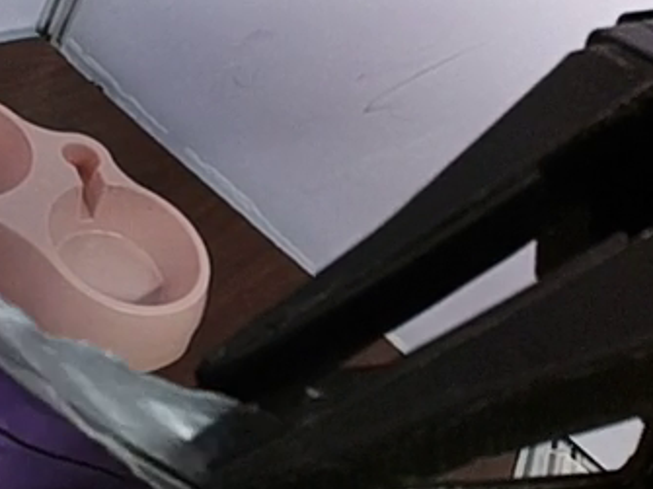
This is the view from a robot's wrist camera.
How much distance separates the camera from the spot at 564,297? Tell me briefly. Depth: 6.2 cm.
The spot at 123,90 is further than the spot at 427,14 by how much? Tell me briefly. 14.8 cm, approximately.
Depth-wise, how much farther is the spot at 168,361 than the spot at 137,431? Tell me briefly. About 39.2 cm.
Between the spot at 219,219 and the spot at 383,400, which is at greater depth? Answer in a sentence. It's the spot at 219,219.
